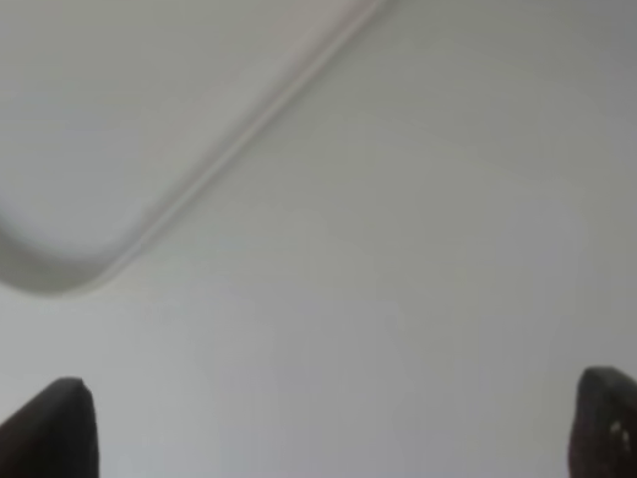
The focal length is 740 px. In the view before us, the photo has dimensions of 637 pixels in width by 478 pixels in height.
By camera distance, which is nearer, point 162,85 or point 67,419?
point 67,419

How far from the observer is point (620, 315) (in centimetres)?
23.0

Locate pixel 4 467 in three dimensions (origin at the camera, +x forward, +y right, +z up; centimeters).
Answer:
(8.3, -3.5, -2.5)

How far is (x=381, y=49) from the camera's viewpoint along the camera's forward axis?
216mm

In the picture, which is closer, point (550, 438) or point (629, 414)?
point (629, 414)

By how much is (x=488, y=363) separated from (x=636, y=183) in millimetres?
70

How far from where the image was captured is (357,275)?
9.30 inches

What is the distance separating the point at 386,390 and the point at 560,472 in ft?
0.193

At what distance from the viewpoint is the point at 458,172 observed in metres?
0.225

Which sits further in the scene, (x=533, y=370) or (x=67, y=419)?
(x=533, y=370)

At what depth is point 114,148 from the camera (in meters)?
0.232

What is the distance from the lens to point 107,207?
0.784 ft

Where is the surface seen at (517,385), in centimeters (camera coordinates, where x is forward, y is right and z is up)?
(23.9, 6.2, -4.6)

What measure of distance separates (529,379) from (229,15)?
0.144 metres

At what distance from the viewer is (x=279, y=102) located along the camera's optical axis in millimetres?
223

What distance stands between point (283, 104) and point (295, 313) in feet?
0.221

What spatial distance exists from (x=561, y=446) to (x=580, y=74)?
115mm

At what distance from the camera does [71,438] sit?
0.100 meters

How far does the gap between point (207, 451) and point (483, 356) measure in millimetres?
97

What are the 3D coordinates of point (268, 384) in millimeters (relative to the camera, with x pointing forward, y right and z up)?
(248, -16, -48)

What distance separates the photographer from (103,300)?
250 millimetres
